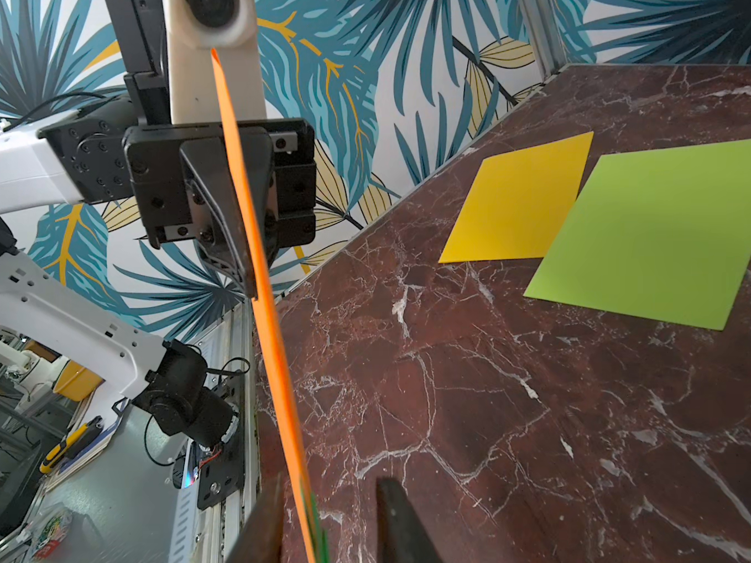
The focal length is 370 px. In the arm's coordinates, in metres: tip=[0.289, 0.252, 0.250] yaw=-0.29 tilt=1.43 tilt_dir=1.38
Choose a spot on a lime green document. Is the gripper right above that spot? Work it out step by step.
Lime green document: pixel (652, 246)
Where the gripper would land: (329, 497)
Offset right in the image ~ 0.210 m
Offset up in the image ~ 0.255 m
Image right, in the arm's axes = (cos(yaw), sin(yaw)) = (cos(-0.29), sin(-0.29)) = (0.958, -0.286)
Image up, in the arm's axes = (-sin(yaw), cos(yaw)) = (0.286, 0.958)
Move = offset right * image right + offset up * image up = 0.210 * (0.958, -0.286) + 0.255 * (0.286, 0.958) = (0.274, 0.184) m
Goal = tip + move = (0.289, 0.252) + (0.274, 0.184) = (0.563, 0.436) m
Distance to move = sqrt(0.274**2 + 0.184**2) = 0.330 m
Lined up (within 0.02 m)? 0.330 >= 0.02, so no
